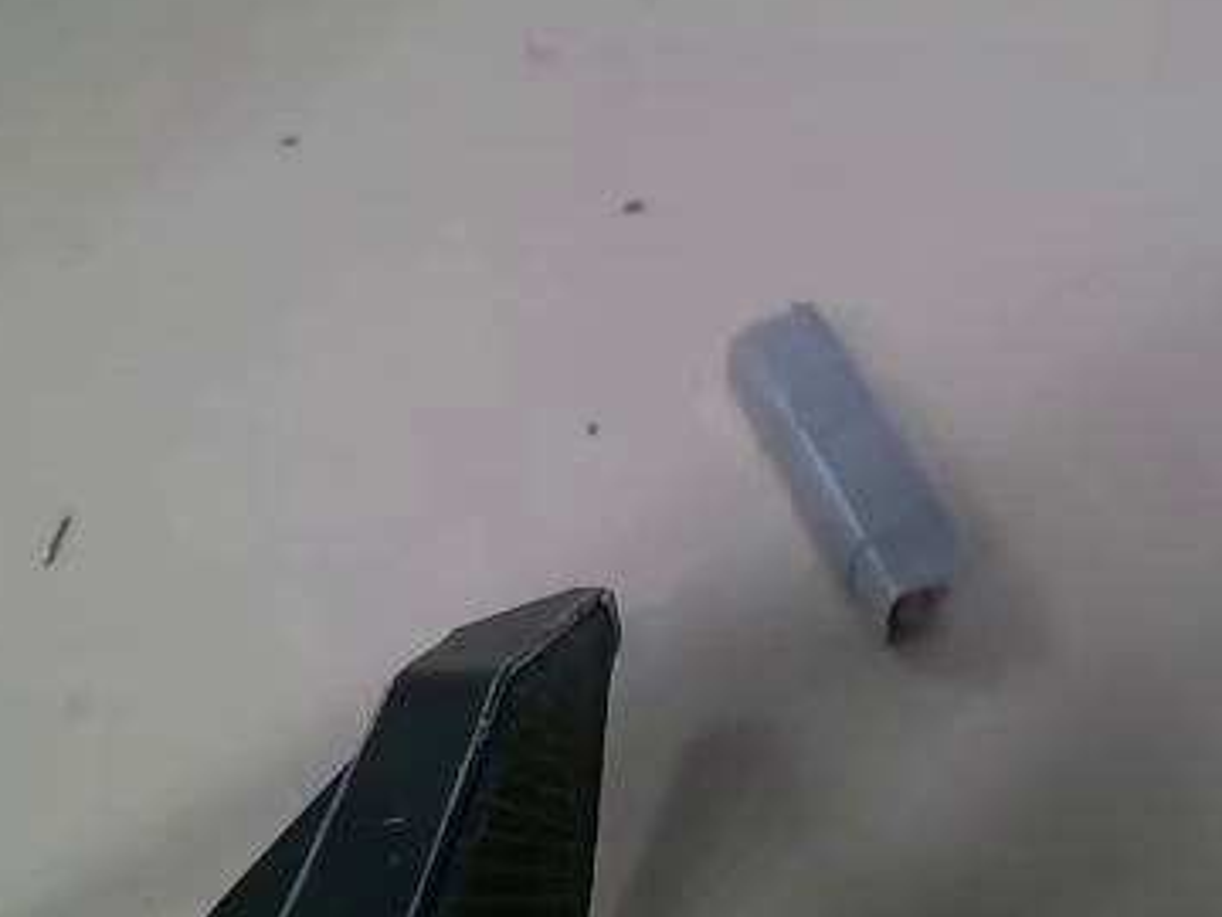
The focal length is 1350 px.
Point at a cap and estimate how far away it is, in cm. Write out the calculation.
Pixel: (850, 466)
Endpoints: (796, 502), (903, 438)
Apparent size = √((903 - 796)² + (502 - 438)²) = 125 px
Actual size ≈ 1.2 cm
Depth = focal length · actual size / apparent size = 1350 · 1.2 / 125 = 13.0 cm
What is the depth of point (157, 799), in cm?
11.2
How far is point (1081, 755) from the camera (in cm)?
11.4
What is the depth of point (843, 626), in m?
0.121
